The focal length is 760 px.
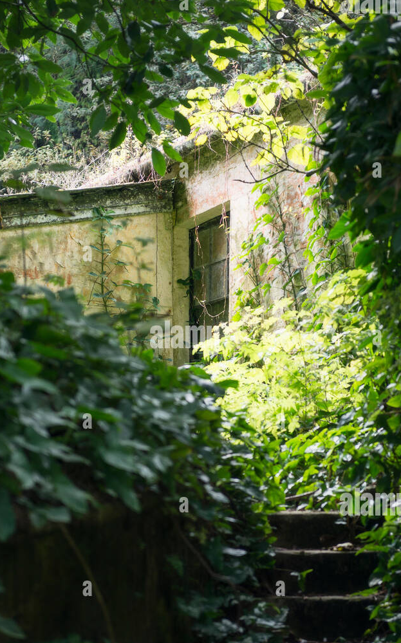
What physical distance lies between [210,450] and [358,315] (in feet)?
8.64

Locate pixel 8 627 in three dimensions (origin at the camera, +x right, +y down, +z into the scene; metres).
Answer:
(-0.36, 0.58, 1.40)

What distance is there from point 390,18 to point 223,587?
2134mm

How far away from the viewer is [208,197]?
871cm

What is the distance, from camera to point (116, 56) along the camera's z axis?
14.9ft

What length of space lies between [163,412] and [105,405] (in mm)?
149

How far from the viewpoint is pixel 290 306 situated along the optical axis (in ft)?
23.9

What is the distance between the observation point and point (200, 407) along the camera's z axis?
2.50 metres

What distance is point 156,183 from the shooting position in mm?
9202

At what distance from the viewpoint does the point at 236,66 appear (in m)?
15.6

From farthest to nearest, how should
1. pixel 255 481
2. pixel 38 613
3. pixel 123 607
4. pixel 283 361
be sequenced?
pixel 283 361 → pixel 255 481 → pixel 123 607 → pixel 38 613

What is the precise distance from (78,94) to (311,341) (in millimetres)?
15618

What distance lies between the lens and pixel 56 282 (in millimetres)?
2198

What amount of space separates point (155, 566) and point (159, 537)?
0.28 ft

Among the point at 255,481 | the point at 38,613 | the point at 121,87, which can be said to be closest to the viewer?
the point at 38,613

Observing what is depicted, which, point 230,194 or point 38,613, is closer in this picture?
point 38,613

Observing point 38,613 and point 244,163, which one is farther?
point 244,163

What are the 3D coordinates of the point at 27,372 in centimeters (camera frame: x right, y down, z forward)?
(-36, 11, 159)

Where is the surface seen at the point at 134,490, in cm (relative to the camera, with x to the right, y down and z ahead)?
(-18, 46, 206)

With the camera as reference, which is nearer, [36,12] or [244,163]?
[36,12]

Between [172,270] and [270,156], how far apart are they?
2.26 metres

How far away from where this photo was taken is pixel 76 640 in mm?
1633

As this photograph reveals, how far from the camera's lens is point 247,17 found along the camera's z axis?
15.6 ft
